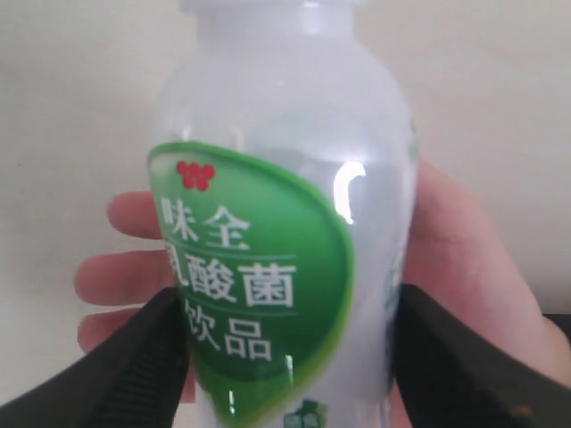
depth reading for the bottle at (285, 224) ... 8.1 centimeters
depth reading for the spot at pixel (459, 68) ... 21.6 centimeters
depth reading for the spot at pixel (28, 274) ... 22.9 centimeters
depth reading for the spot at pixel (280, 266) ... 8.3 centimeters
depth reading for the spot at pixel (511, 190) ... 21.9 centimeters
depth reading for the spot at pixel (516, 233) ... 22.1 centimeters
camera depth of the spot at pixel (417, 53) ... 21.6 centimeters
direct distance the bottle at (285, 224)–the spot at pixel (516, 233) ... 18.1 centimeters
